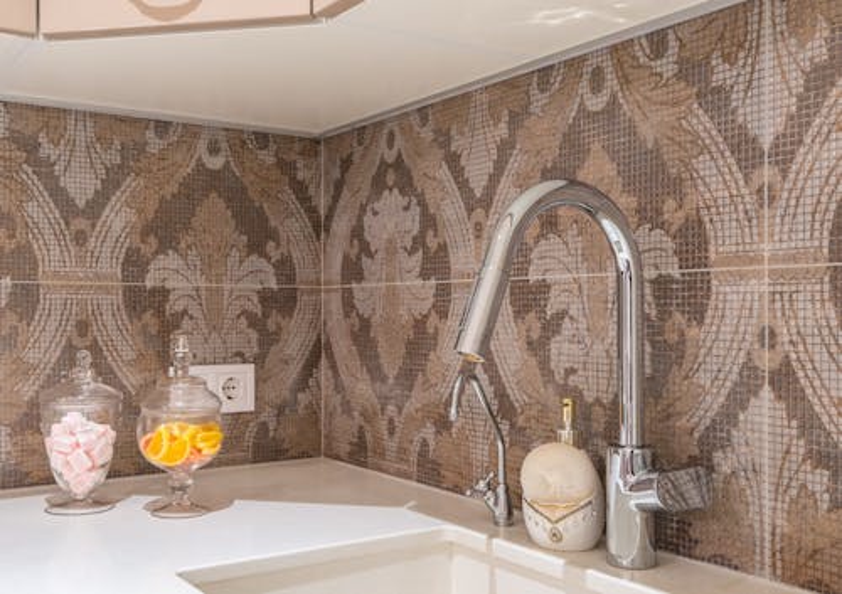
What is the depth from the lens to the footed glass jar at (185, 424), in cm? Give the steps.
Edge pixels: (180, 333), (180, 518)
Physical size across the view ≈ 26.6 cm
Size in pixels = 518 − 333 = 185 px
Focal length ≈ 870 px
Depth = focal length × physical size ÷ size in pixels = 870 × 26.6 ÷ 185 = 125.1 cm
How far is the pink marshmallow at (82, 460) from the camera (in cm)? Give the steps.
Edge pixels: (68, 461), (94, 461)
Physical size across the view ≈ 3.7 cm
Size in pixels = 94 − 68 = 26 px
Depth = focal length × physical size ÷ size in pixels = 870 × 3.7 ÷ 26 = 123.8 cm
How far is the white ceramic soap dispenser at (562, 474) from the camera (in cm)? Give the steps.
Edge pixels: (564, 398), (573, 551)
Physical size across the view ≈ 18.1 cm
Size in pixels = √((573 − 564)² + (551 − 398)²) = 153 px
Depth = focal length × physical size ÷ size in pixels = 870 × 18.1 ÷ 153 = 102.9 cm
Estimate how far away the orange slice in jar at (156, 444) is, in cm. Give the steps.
Edge pixels: (160, 425), (159, 465)
Physical size across the view ≈ 5.7 cm
Size in pixels = √((160 − 159)² + (465 − 425)²) = 40 px
Depth = focal length × physical size ÷ size in pixels = 870 × 5.7 ÷ 40 = 124.0 cm
